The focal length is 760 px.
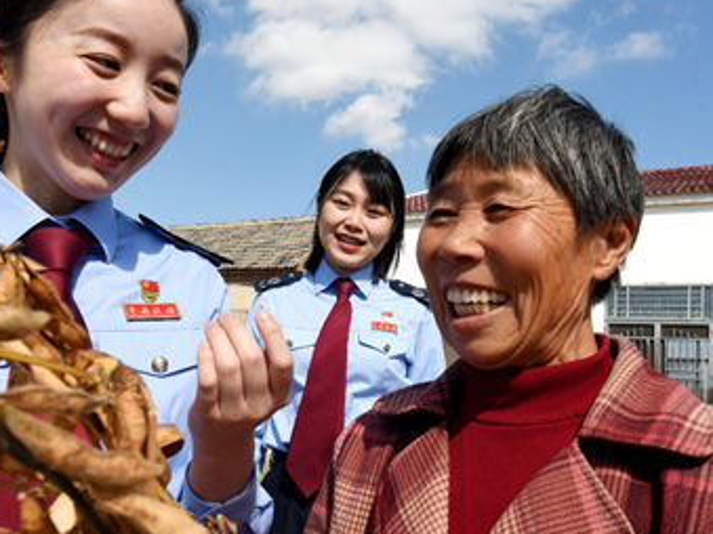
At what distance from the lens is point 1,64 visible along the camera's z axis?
1606 mm

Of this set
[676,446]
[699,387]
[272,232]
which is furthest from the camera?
[272,232]

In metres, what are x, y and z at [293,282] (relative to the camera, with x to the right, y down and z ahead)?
(-0.36, 0.09, 4.32)

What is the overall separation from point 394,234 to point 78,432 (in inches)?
129

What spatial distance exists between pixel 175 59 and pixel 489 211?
723 millimetres

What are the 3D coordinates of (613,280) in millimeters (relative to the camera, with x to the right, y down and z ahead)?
(617, 34, 1841)

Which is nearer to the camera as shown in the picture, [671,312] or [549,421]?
[549,421]

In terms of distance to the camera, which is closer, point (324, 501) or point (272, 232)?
point (324, 501)

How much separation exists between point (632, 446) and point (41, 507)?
113cm

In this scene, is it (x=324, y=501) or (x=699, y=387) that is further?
(x=699, y=387)

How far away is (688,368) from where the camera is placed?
12.1m

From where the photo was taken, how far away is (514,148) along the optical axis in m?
1.56

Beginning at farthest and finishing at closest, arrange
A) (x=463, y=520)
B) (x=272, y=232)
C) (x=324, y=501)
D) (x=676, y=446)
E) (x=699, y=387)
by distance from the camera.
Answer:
(x=272, y=232) → (x=699, y=387) → (x=324, y=501) → (x=463, y=520) → (x=676, y=446)

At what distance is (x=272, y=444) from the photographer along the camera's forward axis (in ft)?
12.1

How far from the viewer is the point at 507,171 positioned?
156cm

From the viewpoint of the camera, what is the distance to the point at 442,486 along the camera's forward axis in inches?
61.2

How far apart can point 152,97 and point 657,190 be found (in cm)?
1246

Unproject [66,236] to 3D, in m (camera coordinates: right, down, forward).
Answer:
(-0.62, -0.06, 1.60)

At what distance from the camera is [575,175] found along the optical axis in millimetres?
1544

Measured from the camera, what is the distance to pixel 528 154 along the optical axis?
5.08 ft

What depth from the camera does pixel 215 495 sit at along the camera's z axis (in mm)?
1412

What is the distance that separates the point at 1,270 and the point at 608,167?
1.28 metres

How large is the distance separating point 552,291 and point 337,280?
2693mm
